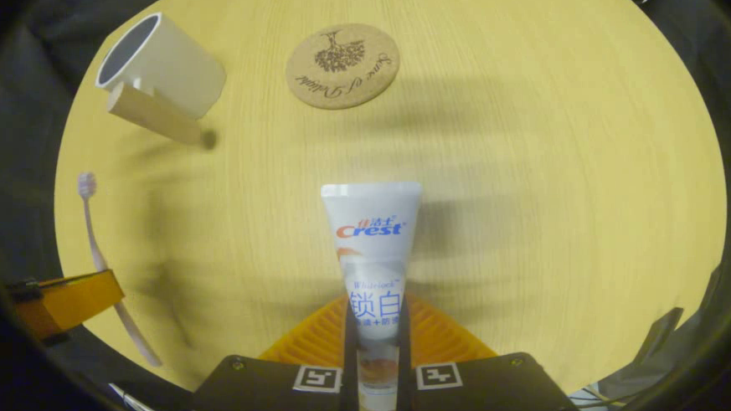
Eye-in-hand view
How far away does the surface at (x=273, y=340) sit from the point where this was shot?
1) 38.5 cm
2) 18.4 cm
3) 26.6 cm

2

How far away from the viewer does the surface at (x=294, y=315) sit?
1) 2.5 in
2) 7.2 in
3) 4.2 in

2

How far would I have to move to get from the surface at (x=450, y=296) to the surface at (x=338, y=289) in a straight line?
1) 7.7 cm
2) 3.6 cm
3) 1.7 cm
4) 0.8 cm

1

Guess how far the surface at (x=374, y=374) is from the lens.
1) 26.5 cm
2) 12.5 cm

2

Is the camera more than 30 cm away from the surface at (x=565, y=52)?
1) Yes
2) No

2

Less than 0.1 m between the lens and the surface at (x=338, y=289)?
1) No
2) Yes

1

